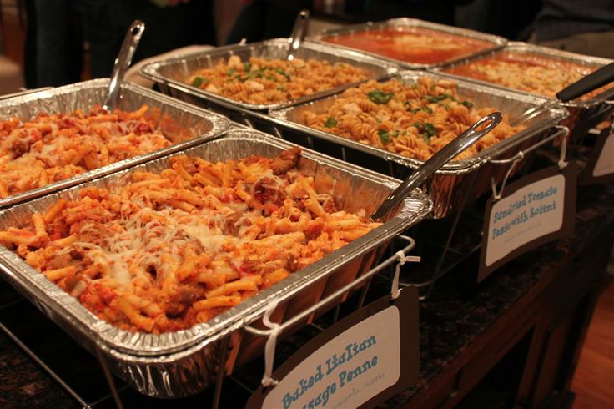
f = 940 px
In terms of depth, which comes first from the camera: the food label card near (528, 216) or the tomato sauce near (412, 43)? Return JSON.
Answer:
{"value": "food label card"}
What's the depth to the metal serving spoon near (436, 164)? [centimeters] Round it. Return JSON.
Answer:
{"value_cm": 100}
